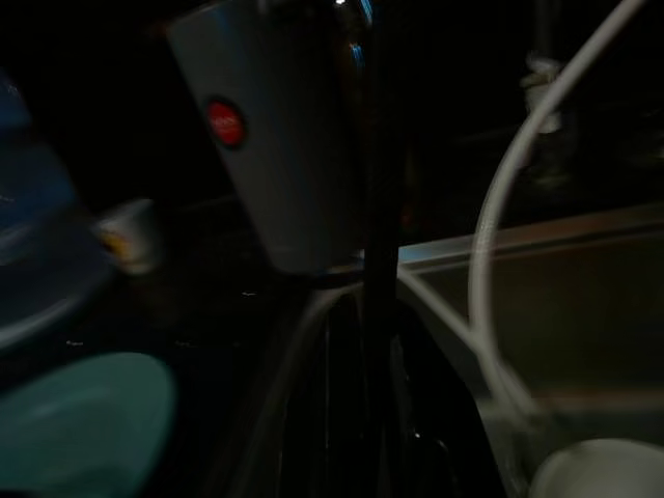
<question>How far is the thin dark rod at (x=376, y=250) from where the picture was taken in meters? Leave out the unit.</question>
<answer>0.075</answer>
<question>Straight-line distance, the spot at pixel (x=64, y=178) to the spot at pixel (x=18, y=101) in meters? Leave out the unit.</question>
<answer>0.101</answer>
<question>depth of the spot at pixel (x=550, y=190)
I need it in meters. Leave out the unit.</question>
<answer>0.400</answer>
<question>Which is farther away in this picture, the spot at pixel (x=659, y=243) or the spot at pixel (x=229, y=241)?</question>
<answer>spot at pixel (x=229, y=241)</answer>
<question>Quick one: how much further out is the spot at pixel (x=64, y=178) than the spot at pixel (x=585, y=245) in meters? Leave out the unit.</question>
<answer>0.173</answer>
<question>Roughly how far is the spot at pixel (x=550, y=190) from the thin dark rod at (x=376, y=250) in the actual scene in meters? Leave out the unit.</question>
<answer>0.387</answer>
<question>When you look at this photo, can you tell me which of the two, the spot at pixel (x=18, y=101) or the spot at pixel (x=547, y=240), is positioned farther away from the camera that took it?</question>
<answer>spot at pixel (x=18, y=101)</answer>
